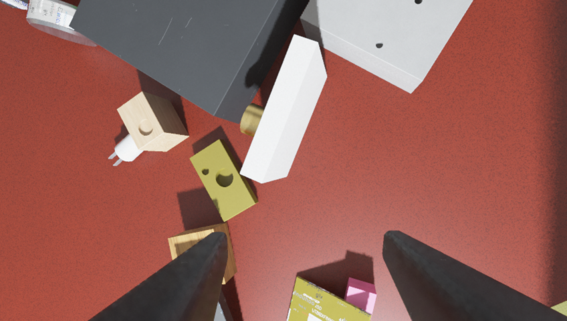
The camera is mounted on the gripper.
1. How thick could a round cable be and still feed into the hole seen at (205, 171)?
approx. 1.1 centimetres
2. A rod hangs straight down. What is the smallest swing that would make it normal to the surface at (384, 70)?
approx. 90°
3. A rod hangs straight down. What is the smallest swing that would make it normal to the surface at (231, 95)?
approx. 90°
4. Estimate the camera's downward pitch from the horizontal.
approx. 78°
